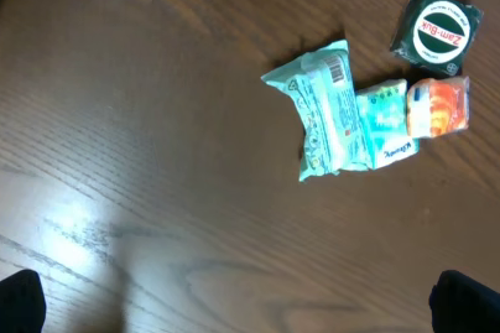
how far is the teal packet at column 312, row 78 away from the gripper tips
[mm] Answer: 277 mm
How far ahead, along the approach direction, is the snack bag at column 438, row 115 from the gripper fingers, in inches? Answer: 10.5 in
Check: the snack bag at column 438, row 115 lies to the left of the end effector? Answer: No
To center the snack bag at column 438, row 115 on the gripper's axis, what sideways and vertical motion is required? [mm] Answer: 184 mm right and 56 mm down
